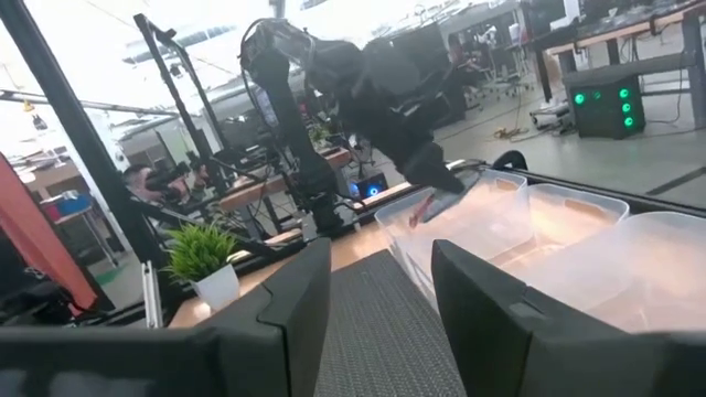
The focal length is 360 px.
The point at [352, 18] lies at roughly 474 centimeters from the camera.
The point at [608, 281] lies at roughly 34 centimeters from the camera.
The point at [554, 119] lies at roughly 400 centimeters from the camera.
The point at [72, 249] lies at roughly 287 centimeters from the camera.
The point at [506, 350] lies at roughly 7 centimeters from the camera.
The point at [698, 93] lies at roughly 257 centimeters from the camera.
